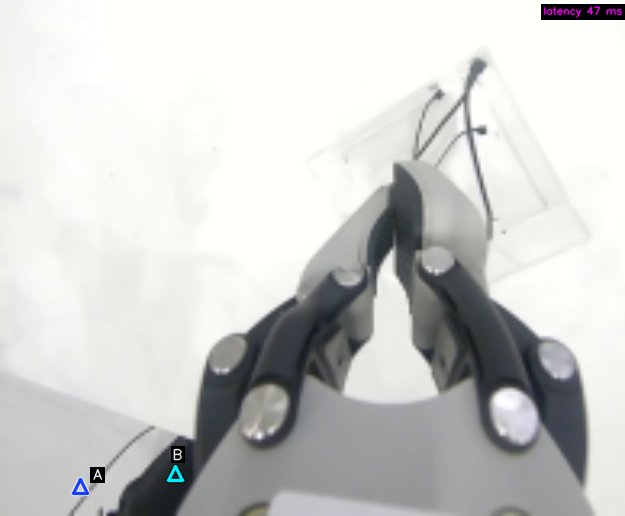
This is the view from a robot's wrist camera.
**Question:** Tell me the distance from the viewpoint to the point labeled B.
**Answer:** 0.83m.

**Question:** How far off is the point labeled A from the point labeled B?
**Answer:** About 1.17m apart.

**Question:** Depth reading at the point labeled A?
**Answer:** About 1.74m from the camera.

